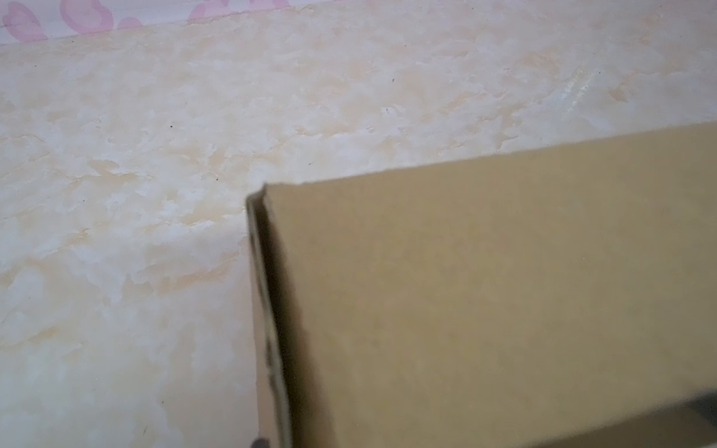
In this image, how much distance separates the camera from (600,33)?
51.1 centimetres

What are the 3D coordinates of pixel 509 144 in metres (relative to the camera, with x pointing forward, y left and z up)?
(0.377, -0.124, 0.063)

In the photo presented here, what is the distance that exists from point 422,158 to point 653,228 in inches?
10.65

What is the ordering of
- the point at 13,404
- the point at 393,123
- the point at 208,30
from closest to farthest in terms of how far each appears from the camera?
the point at 13,404, the point at 393,123, the point at 208,30

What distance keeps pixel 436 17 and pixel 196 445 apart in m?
0.49

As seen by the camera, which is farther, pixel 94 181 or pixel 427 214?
pixel 94 181

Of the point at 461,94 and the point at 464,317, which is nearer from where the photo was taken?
the point at 464,317

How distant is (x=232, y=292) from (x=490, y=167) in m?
0.20

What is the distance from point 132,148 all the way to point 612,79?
1.541 feet

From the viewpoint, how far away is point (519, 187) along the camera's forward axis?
3.50 inches

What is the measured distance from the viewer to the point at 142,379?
0.21 m

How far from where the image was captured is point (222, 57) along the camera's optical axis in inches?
16.29

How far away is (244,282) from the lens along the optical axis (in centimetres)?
25.8

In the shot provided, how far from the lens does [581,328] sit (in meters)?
0.07

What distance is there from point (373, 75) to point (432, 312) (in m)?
0.39

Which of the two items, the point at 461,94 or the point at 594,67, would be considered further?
the point at 594,67

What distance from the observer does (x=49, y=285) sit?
0.23m

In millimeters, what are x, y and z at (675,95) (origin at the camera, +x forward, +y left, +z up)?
(448, -290, 113)

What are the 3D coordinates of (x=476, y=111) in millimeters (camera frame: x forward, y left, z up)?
(401, -103, 98)

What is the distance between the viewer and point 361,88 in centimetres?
40.5

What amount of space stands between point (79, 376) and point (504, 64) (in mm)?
466

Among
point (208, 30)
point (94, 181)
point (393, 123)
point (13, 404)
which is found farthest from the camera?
point (208, 30)

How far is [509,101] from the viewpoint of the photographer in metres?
0.41
